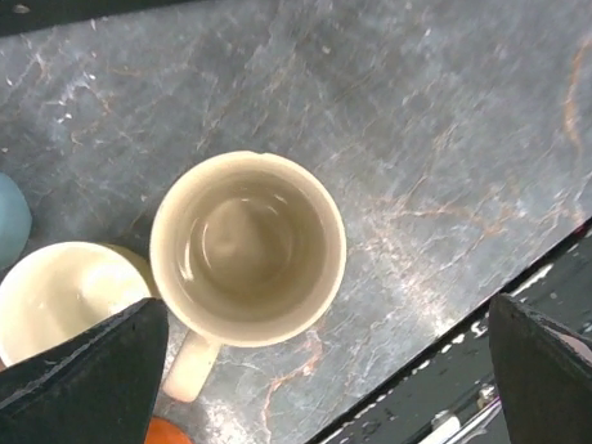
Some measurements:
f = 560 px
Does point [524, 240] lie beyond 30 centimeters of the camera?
Yes.
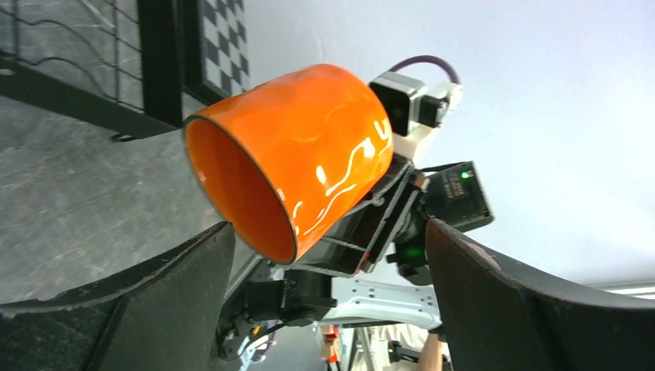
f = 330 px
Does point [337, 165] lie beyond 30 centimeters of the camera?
No.
